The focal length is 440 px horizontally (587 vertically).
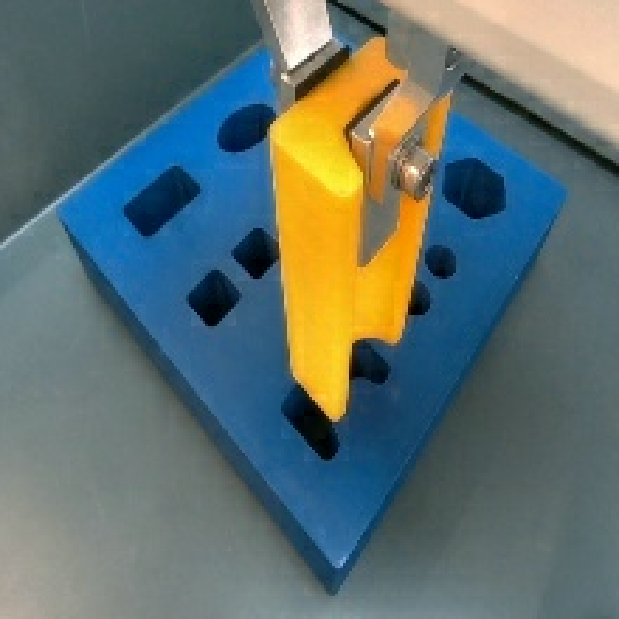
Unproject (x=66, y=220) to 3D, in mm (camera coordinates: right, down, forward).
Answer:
(-145, -40, 262)

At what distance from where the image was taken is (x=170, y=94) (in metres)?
0.38

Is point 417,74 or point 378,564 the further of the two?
point 378,564

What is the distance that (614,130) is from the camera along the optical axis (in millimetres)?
63

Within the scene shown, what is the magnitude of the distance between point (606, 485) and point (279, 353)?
193 millimetres

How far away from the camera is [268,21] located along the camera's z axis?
0.11 metres

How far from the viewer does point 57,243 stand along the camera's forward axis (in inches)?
12.64

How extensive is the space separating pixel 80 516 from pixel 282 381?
125mm

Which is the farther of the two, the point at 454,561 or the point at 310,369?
the point at 454,561

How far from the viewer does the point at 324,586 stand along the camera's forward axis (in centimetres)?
21.7

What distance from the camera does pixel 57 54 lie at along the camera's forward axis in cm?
31.2

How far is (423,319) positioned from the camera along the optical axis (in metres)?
0.23

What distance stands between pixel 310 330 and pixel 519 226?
169mm

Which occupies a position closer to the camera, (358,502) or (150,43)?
(358,502)

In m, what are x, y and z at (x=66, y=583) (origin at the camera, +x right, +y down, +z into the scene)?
(-0.123, 0.104, 0.223)

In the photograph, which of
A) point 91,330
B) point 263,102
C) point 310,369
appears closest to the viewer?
point 310,369

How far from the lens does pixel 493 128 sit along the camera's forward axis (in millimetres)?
379

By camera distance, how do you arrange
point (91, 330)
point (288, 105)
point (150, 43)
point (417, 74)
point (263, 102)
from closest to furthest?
point (417, 74) < point (288, 105) < point (91, 330) < point (263, 102) < point (150, 43)

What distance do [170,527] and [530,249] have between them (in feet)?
0.77

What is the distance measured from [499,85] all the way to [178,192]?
0.953 ft

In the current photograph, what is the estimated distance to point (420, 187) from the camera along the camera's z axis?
106 millimetres

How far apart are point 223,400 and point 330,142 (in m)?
0.13

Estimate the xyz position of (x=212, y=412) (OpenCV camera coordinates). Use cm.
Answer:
(-4.6, 3.7, 21.0)
